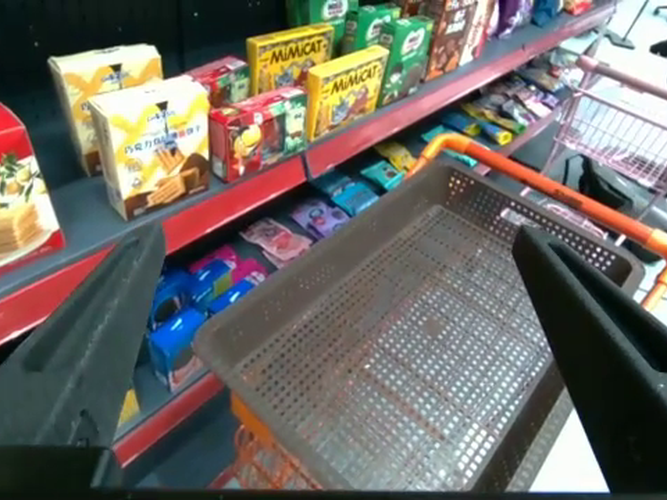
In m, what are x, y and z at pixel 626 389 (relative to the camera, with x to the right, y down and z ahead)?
(0.052, 0.025, 0.083)

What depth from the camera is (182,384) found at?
0.88 meters

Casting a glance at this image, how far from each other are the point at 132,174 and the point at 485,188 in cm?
56.3

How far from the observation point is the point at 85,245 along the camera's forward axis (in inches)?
19.49

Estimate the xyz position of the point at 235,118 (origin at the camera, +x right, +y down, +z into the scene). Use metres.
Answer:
(-0.122, -0.164, 0.558)

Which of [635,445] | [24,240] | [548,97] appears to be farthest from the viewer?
[548,97]

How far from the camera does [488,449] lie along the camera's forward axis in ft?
1.85

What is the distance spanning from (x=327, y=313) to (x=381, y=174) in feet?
2.75

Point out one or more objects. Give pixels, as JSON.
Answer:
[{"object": "pink cart", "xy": [632, 132]}]

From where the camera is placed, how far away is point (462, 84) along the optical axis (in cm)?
100.4

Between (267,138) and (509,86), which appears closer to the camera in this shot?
(267,138)

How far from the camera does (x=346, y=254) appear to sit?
683 millimetres

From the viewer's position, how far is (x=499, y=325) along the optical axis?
2.295 feet

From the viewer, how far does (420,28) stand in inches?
31.23

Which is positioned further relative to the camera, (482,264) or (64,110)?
(482,264)

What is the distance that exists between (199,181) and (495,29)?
3.153 feet

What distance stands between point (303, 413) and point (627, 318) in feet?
1.67

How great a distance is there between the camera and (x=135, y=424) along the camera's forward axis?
81.1 centimetres
